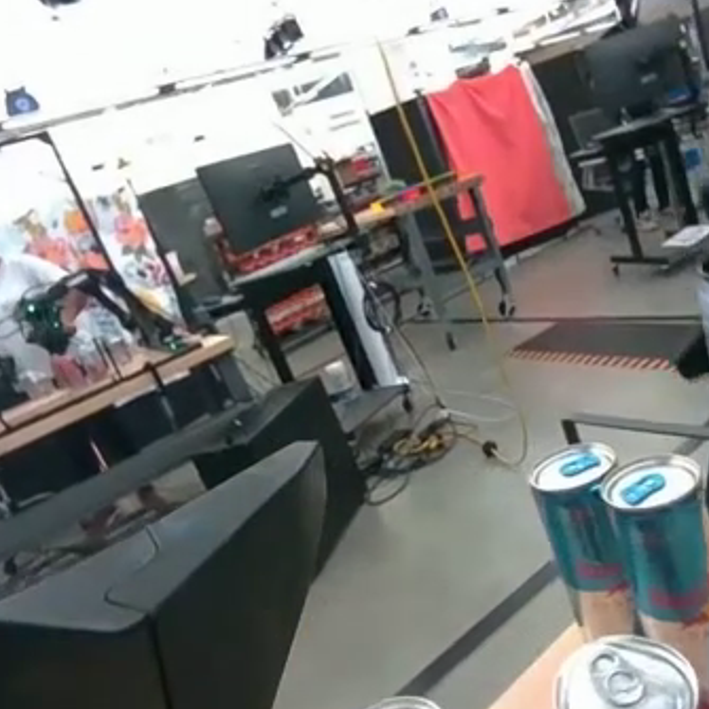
Which way and how far, horizontally and vertically, to line the fingers up with the blue Red Bull can near x=652, y=487? Use a full sentence. The gripper is lined up with the blue Red Bull can near x=652, y=487 once it moves 0.089 meters right and 0.125 meters down.
What distance is the canned beverage near x=625, y=684 from the robot's fingertips? Use a full sentence. Right now, the canned beverage near x=625, y=684 is 0.181 meters from the gripper tips.
Tell me whether the jaws would still fall short of the blue Red Bull can near x=652, y=487 once pushed 0.08 meters along their axis. Write 1 for yes and 0 for no. 1
